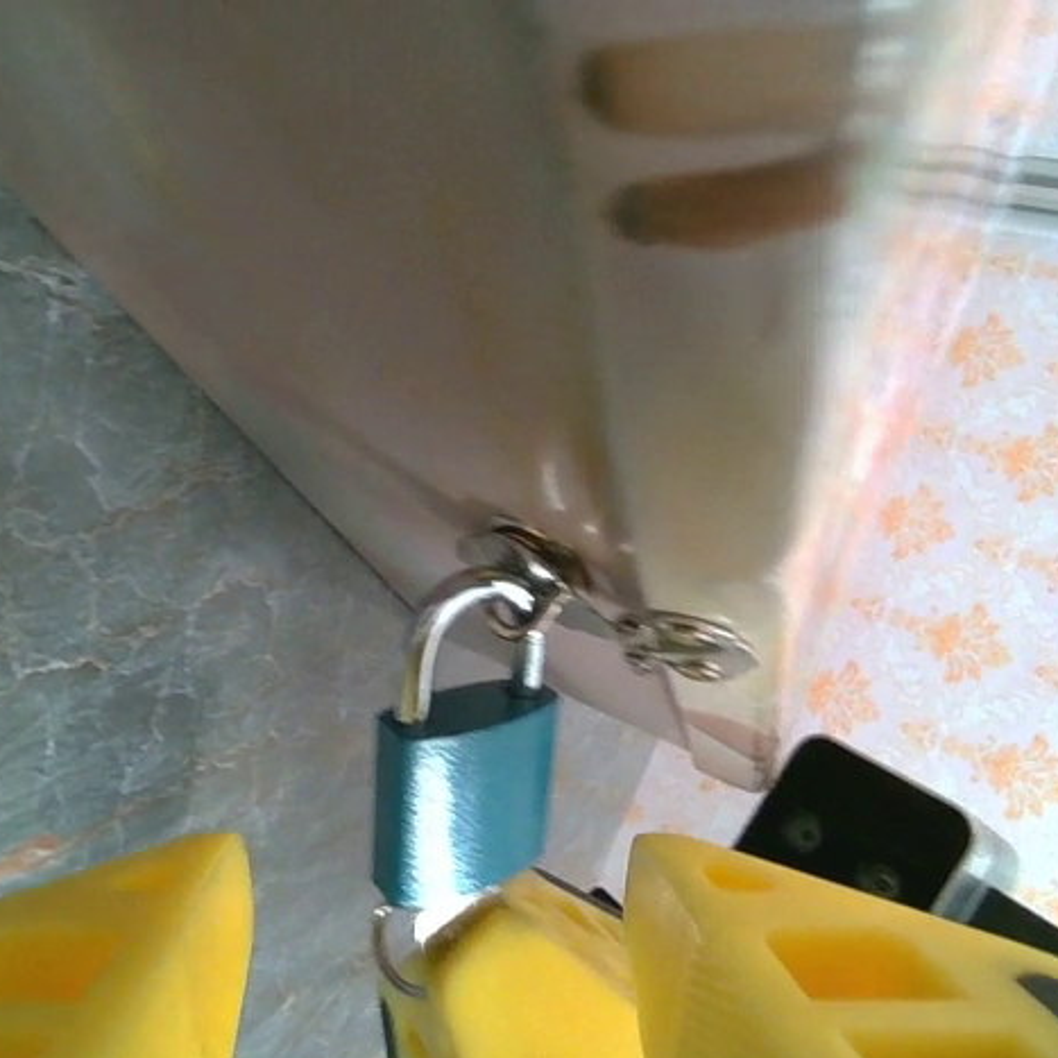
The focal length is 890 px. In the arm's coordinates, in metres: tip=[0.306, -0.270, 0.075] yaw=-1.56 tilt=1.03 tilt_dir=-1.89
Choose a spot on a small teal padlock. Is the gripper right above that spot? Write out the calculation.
Small teal padlock: pixel (465, 753)
Spot straight below the gripper: (40, 643)
Offset right in the image ≈ 0.016 m
Offset up in the image ≈ -0.002 m
Image right, in the arm's axes = (cos(yaw), sin(yaw)) = (cos(-1.56), sin(-1.56)) = (0.011, -1.000)
Image up, in the arm's axes = (-sin(yaw), cos(yaw)) = (1.000, 0.011)
Move = offset right × image right + offset up × image up = 0.016 × (0.011, -1.000) + (-0.002) × (1.000, 0.011) = (-0.002, -0.016) m
Goal = tip + move = (0.306, -0.270) + (-0.002, -0.016) = (0.304, -0.286) m
Distance to move = √((-0.002)² + (-0.016)²) = 0.016 m
Lined up (within 0.02 m)? 0.016 < 0.02, so yes
